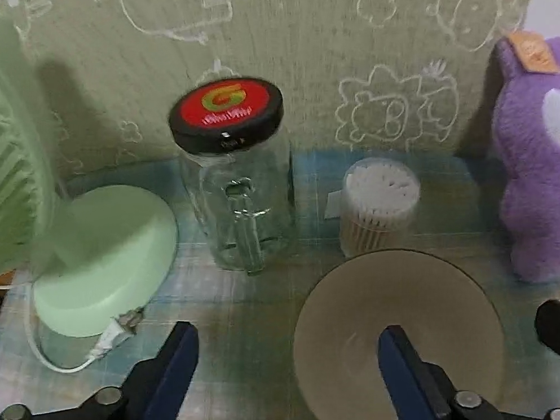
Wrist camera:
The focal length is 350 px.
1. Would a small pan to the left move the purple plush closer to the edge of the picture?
yes
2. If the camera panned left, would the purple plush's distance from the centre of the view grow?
yes
